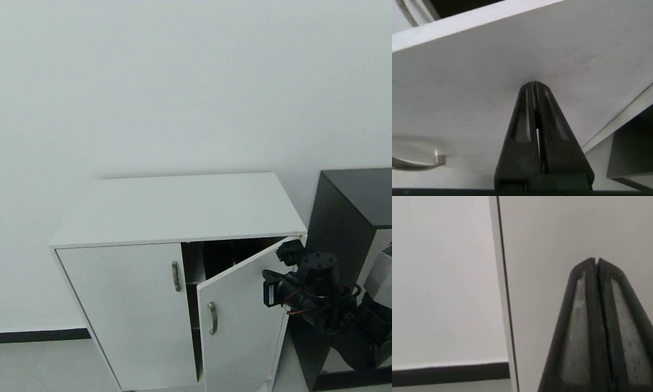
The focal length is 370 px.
**Along the viewing direction, how far away is the spot at pixel column 620, row 209?
(A) 18.4 cm (B) 39.4 cm (C) 84.3 cm**
B

**For this image, determine the depth of the spot at pixel column 416, row 320.
(A) 10.0 cm (B) 20.2 cm (C) 82.6 cm (D) 40.9 cm**
C

**What distance is the spot at pixel column 415, row 321 from the camera at?
(A) 127.0 cm (B) 82.6 cm (C) 53.8 cm (D) 195.1 cm**
B

**Find the depth of the spot at pixel column 606, row 223.
(A) 40.4 cm (B) 81.3 cm**
A

**the depth at the spot at pixel column 481, row 320?
(A) 82.9 cm (B) 129.5 cm (C) 53.1 cm**
A

**distance camera the spot at pixel column 438, row 285
(A) 40.4 cm (B) 76.3 cm (C) 21.4 cm**
B

**If you stretched a string from the spot at pixel column 438, row 285 straight to the spot at pixel column 416, row 320, how long would it be?
(A) 11.4 cm (B) 7.0 cm**
A

